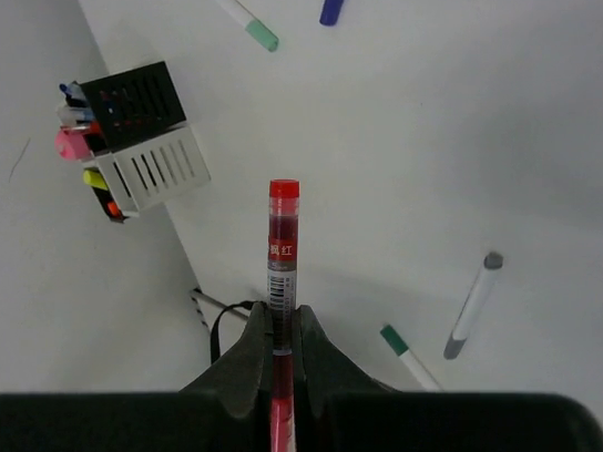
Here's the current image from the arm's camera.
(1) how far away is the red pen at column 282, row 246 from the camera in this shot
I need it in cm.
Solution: About 13.3 cm.
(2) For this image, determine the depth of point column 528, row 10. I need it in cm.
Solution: About 22.9 cm.
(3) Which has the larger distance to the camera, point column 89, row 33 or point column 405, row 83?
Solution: That would be point column 89, row 33.
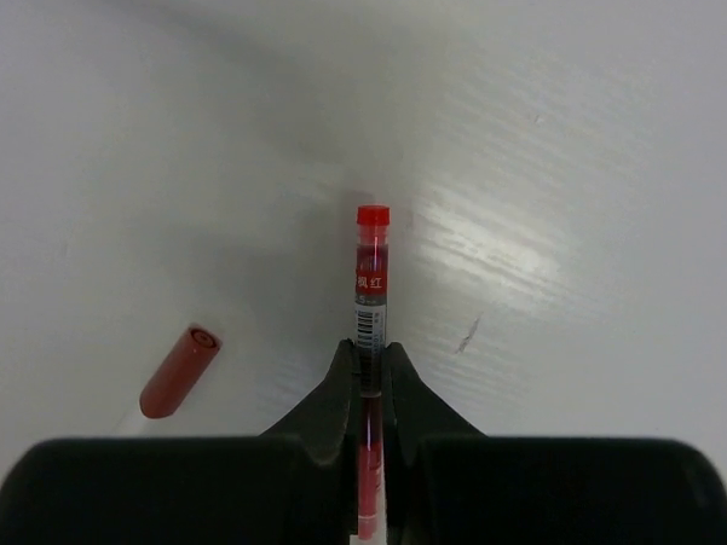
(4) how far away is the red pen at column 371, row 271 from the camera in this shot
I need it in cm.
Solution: About 13.3 cm.
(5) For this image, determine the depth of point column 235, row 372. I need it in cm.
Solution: About 15.7 cm.
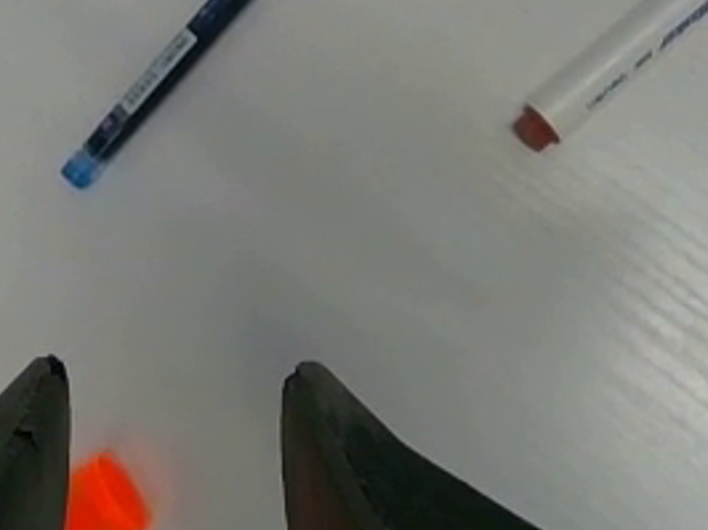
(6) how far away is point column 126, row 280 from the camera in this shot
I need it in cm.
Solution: About 30.7 cm.
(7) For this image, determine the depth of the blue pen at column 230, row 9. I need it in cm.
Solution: About 29.6 cm.
